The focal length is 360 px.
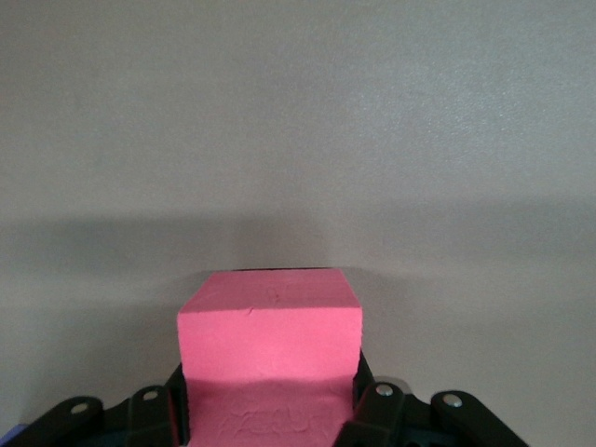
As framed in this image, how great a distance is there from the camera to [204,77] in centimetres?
17.3

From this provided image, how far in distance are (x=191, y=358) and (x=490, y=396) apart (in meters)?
0.171

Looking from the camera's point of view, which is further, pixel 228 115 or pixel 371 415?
pixel 228 115

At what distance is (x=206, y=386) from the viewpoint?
11.9 centimetres

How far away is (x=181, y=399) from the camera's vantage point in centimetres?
11.9

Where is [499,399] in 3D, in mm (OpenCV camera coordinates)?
(111, 97, 199)

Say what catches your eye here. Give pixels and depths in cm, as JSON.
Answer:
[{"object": "held red block", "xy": [271, 358], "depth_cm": 11.6}]

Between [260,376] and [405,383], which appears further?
[405,383]

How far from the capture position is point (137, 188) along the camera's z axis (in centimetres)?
18.1

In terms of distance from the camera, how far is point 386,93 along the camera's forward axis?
0.573 ft

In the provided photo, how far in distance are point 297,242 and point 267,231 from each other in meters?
0.016

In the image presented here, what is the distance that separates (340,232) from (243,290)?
2.60 inches

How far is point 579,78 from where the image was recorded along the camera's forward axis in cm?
17.3

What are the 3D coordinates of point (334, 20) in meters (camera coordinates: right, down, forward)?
(0.016, -0.097, 0.169)

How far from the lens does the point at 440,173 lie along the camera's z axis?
180mm

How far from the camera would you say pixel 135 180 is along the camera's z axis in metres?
0.180

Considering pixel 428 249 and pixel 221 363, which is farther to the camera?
pixel 428 249

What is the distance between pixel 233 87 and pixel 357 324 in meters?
0.125
